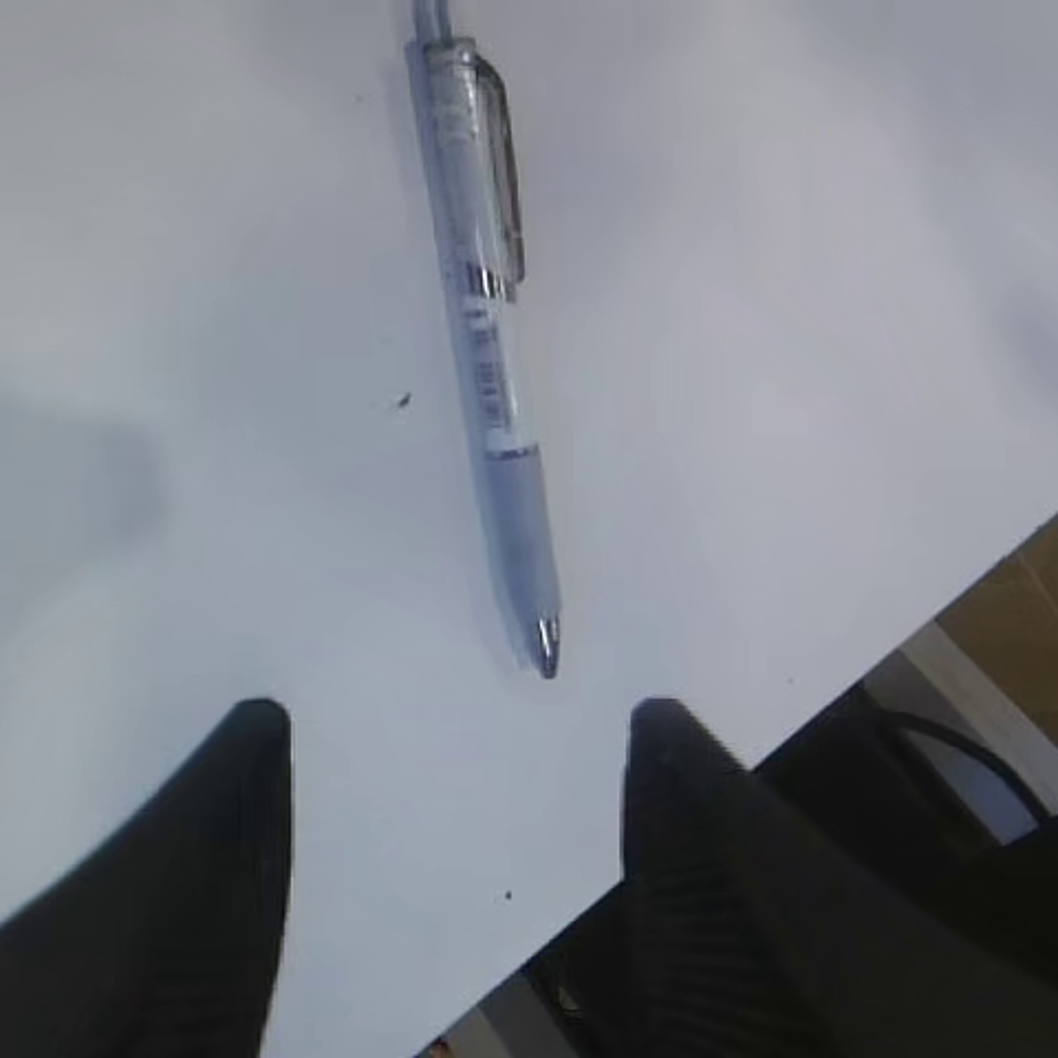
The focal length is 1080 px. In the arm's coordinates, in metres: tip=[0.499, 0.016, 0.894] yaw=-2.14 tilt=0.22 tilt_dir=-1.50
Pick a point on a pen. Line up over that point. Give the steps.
Pen: at (486, 355)
Going straight down, the gripper lands at: (359, 511)
Offset right in the image ~ 0.026 m
Offset up in the image ~ 0.033 m
Image right, in the arm's axes = (cos(yaw), sin(yaw)) = (cos(-2.14), sin(-2.14)) = (-0.539, -0.842)
Image up, in the arm's axes = (-sin(yaw), cos(yaw)) = (0.842, -0.539)
Move = offset right * image right + offset up * image up = 0.026 * (-0.539, -0.842) + 0.033 * (0.842, -0.539) = (0.014, -0.040) m
Goal = tip + move = (0.499, 0.016) + (0.014, -0.040) = (0.513, -0.024) m
Length of the move = sqrt(0.014**2 + (-0.040)**2) = 0.042 m
Already lined up (within 0.02 m)? 0.042 >= 0.02, so no
